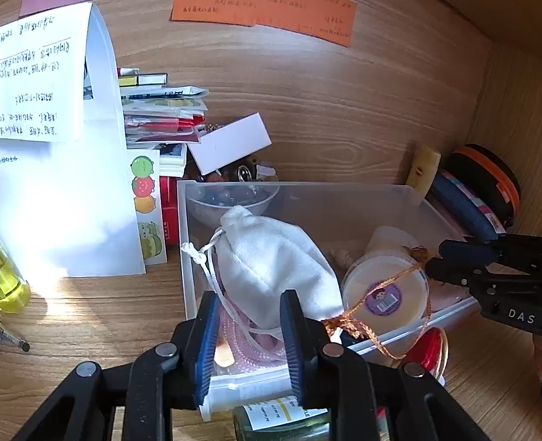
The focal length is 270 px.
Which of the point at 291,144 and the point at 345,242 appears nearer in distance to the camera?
the point at 345,242

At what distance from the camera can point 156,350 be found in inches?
2.87

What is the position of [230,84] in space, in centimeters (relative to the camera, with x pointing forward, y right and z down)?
(27.1, -4.2, -15.1)

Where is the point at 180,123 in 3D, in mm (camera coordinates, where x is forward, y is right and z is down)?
(183, -66, -72)

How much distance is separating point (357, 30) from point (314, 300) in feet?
1.054

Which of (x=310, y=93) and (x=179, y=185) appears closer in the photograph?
(x=179, y=185)

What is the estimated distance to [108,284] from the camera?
20.3 centimetres

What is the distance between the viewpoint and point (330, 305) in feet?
0.416

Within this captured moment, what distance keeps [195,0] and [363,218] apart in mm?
299

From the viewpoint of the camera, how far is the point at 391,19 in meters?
0.259

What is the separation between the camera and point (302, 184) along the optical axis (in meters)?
0.242

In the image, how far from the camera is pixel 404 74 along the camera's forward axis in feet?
1.040

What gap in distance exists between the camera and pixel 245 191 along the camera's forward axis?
0.233m

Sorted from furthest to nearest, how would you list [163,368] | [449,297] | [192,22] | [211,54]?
[211,54]
[192,22]
[449,297]
[163,368]

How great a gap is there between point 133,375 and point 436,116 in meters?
0.504

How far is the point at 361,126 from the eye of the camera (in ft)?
1.155

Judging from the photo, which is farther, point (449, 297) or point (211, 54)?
point (211, 54)

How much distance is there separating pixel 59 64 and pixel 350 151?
0.362 meters

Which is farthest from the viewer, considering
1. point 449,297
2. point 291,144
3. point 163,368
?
point 291,144

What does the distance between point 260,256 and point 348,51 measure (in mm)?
288

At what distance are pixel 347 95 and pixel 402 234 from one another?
188 mm

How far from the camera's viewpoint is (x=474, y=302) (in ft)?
0.510

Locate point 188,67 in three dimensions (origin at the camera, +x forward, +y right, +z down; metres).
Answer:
(0.244, -0.084, -0.163)
